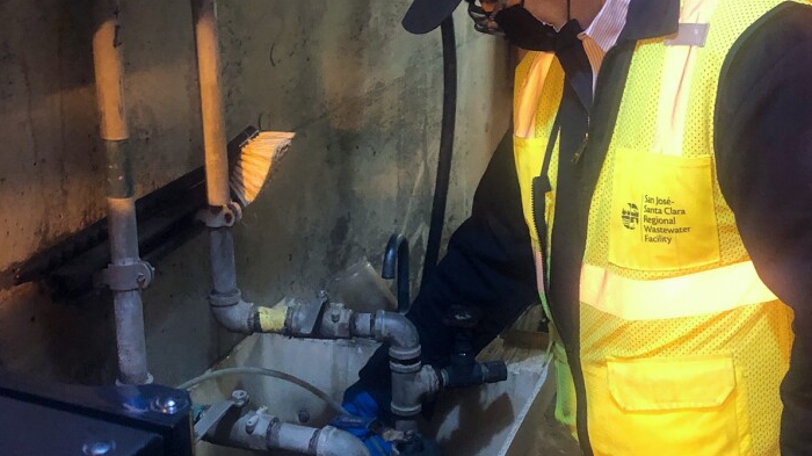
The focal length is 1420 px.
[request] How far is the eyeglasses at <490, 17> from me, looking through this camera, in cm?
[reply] Roughly 180.5 cm.
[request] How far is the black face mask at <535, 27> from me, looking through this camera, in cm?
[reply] Roughly 180.4 cm.
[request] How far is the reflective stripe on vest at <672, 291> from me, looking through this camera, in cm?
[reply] Roughly 165.7 cm.
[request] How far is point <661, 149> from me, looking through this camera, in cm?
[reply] Roughly 162.0 cm.
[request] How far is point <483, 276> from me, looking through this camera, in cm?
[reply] Roughly 215.9 cm.
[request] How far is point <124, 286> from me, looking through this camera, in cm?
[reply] Roughly 180.2 cm.
